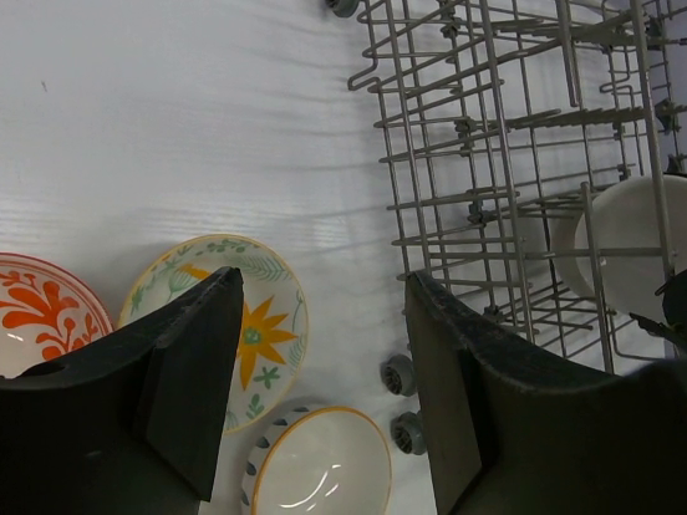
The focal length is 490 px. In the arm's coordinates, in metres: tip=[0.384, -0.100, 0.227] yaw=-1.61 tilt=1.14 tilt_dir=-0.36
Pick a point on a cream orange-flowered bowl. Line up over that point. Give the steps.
Cream orange-flowered bowl: pixel (15, 310)
Spot straight below the gripper: (154, 288)
Error right in the picture ~ -0.078 m
Error up in the picture ~ -0.012 m
Picture right, in the arm's axes = (cos(yaw), sin(yaw)) = (cos(-1.61), sin(-1.61)) = (-0.039, -0.999)
Picture up, in the arm's axes = (-sin(yaw), cos(yaw)) = (0.999, -0.039)
Move = error right * picture right + error up * picture up = -0.078 * (-0.039, -0.999) + (-0.012) * (0.999, -0.039) = (-0.009, 0.078) m
Goal = tip + move = (0.384, -0.100) + (-0.009, 0.078) = (0.375, -0.022) m
Distance to move = sqrt((-0.009)**2 + 0.078**2) = 0.079 m
Lined up before the move (within 0.02 m)? 0.079 >= 0.02, so no
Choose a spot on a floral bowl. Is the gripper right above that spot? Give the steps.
Floral bowl: pixel (273, 343)
Spot straight below the gripper: (154, 288)
Error right in the picture ~ 0.073 m
Error up in the picture ~ -0.037 m
Picture right, in the arm's axes = (cos(yaw), sin(yaw)) = (cos(-1.61), sin(-1.61)) = (-0.039, -0.999)
Picture up, in the arm's axes = (-sin(yaw), cos(yaw)) = (0.999, -0.039)
Move = error right * picture right + error up * picture up = 0.073 * (-0.039, -0.999) + (-0.037) * (0.999, -0.039) = (-0.040, -0.071) m
Goal = tip + move = (0.384, -0.100) + (-0.040, -0.071) = (0.344, -0.171) m
Distance to move = sqrt((-0.040)**2 + (-0.071)**2) = 0.081 m
Lined up (within 0.02 m)? 0.081 >= 0.02, so no
